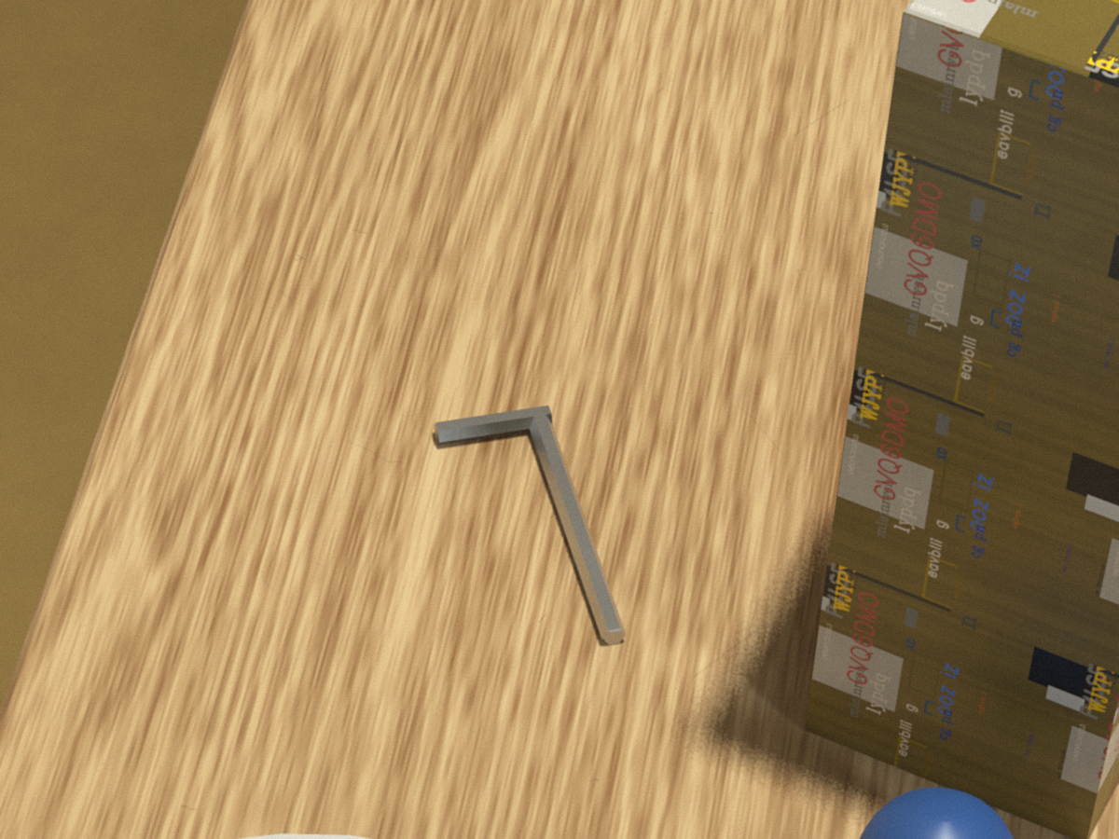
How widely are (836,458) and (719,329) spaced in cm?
5.1

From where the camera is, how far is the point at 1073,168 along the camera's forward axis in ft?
2.383

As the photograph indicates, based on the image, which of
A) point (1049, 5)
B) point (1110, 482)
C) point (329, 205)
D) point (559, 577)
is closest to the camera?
point (1049, 5)

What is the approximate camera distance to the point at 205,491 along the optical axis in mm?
915

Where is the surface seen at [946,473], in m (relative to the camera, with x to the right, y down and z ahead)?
(0.079, 0.011, 0.795)

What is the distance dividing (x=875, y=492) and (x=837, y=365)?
14.7cm

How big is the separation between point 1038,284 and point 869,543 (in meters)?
0.092

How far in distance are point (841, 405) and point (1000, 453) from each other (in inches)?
6.34

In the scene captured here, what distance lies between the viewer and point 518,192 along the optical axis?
993mm

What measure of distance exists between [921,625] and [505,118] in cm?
23.9

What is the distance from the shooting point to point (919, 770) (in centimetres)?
86.0

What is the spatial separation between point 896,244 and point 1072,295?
37mm

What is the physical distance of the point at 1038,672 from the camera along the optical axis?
822 mm

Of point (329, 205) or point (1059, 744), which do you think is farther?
point (329, 205)

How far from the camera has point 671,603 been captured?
2.940 ft

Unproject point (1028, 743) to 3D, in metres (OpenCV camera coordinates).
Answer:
(0.101, 0.070, 0.838)

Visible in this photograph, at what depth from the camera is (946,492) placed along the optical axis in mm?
799

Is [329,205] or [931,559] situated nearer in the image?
[931,559]

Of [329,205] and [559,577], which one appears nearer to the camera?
[559,577]

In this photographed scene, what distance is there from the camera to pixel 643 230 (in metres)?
0.985

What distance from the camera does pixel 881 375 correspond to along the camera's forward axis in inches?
30.93

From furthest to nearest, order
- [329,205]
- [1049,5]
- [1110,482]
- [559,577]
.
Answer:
1. [329,205]
2. [559,577]
3. [1110,482]
4. [1049,5]

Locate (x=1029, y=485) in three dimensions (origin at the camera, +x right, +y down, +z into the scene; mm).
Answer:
(95, 13, 786)
